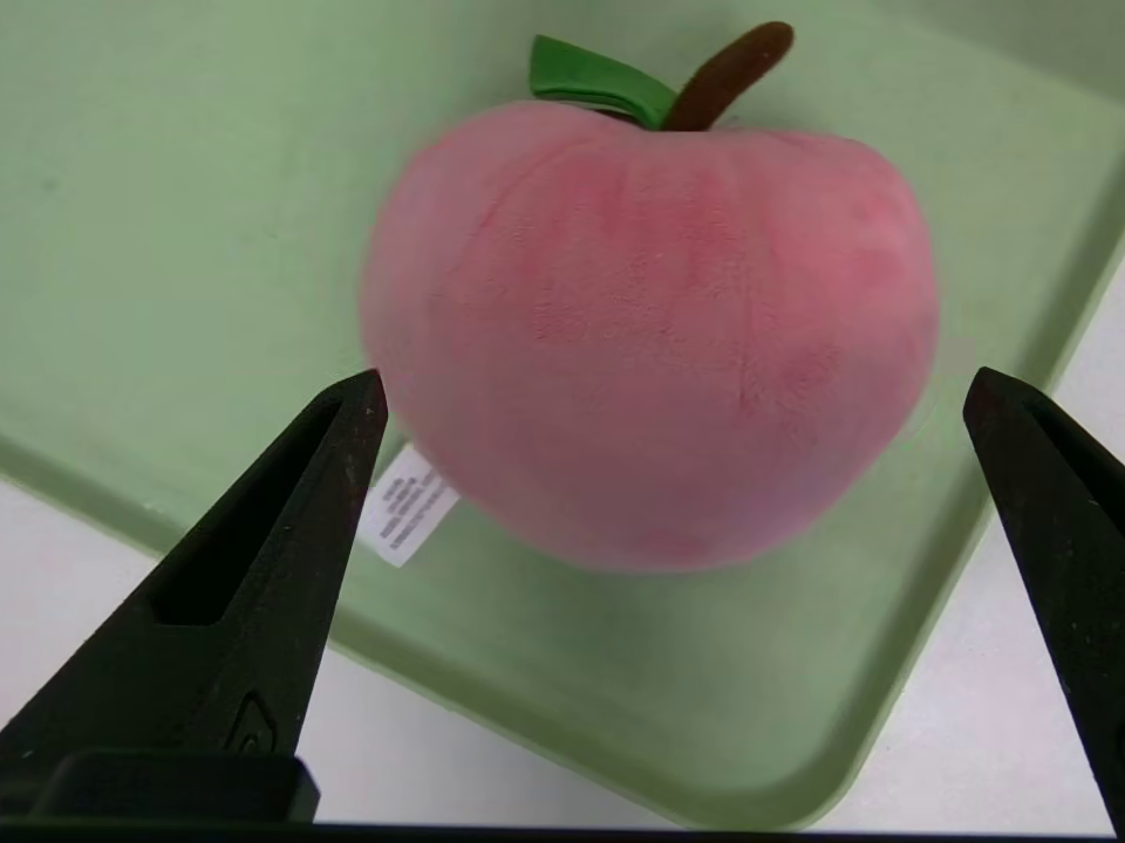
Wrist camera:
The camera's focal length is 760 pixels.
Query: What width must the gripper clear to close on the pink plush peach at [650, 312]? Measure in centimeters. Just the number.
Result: 11.1
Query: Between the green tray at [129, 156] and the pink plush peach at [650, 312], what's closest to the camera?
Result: pink plush peach
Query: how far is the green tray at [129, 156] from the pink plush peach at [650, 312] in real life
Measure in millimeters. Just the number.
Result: 195
